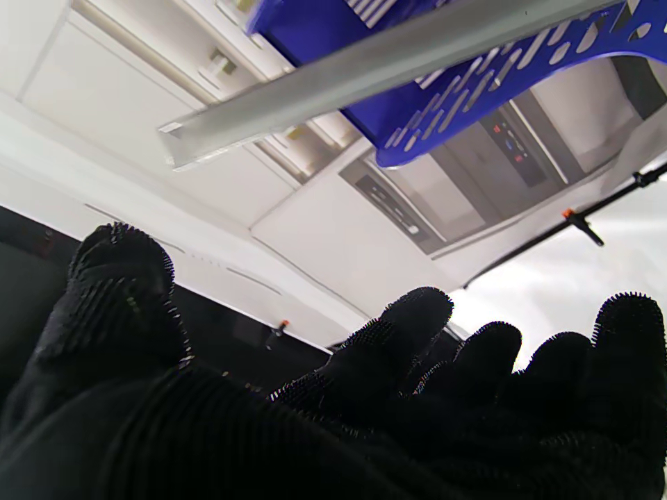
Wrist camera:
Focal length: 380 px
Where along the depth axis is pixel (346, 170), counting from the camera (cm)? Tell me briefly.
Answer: Measured from the camera, pixel (346, 170) is 78.6 centimetres away.
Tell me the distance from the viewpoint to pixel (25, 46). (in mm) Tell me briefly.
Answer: The camera is separated from pixel (25, 46) by 600 millimetres.
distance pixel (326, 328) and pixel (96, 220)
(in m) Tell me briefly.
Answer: The estimated distance from pixel (96, 220) to pixel (326, 328) is 0.667 metres.
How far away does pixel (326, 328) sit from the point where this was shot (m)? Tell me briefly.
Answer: Relative to the camera, pixel (326, 328) sits at a depth of 1.183 metres.
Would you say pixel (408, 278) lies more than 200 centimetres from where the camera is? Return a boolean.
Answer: False
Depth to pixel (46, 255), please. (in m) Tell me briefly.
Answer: In camera coordinates, pixel (46, 255) has a depth of 1.970 metres.
